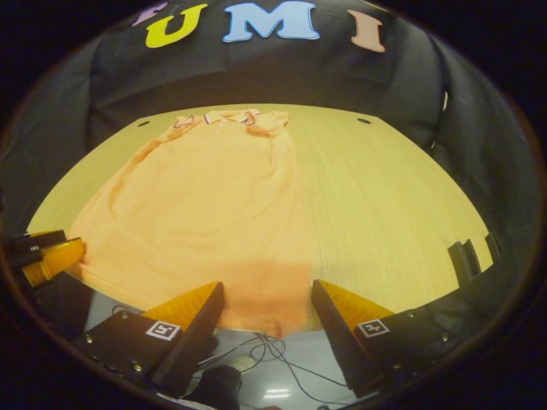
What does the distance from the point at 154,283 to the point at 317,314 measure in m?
0.157

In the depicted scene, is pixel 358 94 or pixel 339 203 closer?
pixel 339 203

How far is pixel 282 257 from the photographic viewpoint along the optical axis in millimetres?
170

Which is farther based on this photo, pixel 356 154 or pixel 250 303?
pixel 356 154

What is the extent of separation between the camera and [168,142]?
33.7 cm

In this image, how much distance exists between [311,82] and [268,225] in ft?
2.193

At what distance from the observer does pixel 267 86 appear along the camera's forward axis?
55.6 centimetres

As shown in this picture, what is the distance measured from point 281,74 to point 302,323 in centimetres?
77.1

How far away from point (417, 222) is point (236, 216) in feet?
0.849

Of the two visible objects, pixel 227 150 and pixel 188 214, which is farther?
pixel 227 150

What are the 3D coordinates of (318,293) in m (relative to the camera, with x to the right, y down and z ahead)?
(0.037, 0.080, 0.127)

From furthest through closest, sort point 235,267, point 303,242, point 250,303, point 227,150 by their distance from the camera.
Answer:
point 227,150 > point 303,242 > point 235,267 > point 250,303

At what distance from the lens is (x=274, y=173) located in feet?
0.872

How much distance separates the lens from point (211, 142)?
33.6 cm

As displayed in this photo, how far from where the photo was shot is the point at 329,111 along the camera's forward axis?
1.924 ft

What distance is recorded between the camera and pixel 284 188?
0.243m

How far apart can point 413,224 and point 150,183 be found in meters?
0.404

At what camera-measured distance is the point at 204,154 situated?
0.990ft

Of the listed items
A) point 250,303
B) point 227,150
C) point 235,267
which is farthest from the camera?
point 227,150

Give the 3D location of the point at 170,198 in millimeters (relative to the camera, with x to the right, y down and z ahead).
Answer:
(-139, -11, 217)

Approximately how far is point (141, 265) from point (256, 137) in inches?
12.90

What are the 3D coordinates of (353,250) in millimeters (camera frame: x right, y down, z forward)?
(87, 55, 177)

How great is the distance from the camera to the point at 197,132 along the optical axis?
0.376 m
